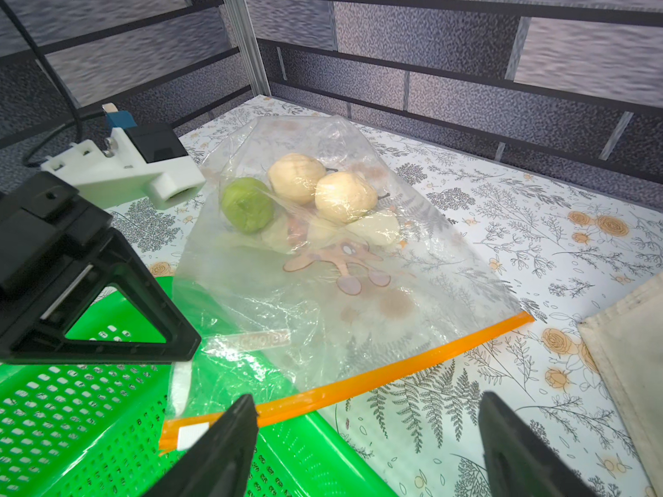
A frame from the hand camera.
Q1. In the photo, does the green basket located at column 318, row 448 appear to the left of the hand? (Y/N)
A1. Y

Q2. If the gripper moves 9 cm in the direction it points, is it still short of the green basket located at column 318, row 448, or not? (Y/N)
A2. N

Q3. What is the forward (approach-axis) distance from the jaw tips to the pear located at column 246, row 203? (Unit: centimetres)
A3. 30.2 cm

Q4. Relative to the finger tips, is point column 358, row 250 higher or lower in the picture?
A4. higher

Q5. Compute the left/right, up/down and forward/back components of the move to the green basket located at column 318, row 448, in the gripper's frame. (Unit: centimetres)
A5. 2.9 cm to the left, 9.9 cm down and 4.5 cm forward

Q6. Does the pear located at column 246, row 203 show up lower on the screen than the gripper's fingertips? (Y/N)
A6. N

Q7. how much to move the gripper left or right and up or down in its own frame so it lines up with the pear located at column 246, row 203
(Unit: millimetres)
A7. 159 mm to the left and 37 mm down

